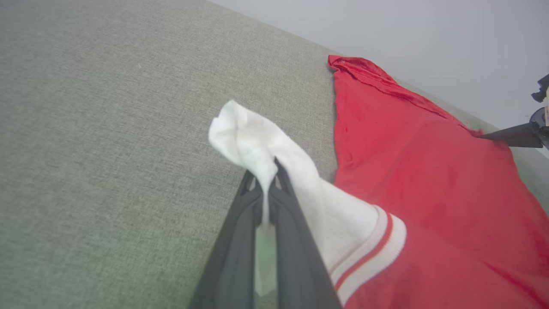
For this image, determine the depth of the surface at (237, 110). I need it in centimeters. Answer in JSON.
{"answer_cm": 9.0}
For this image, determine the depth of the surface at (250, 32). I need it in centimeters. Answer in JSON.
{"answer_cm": 32.0}
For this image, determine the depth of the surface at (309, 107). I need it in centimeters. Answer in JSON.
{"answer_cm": 23.8}
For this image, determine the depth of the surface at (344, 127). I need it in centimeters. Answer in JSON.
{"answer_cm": 23.1}
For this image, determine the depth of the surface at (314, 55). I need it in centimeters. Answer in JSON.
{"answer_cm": 34.0}
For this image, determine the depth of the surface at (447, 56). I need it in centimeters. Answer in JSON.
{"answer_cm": 54.0}
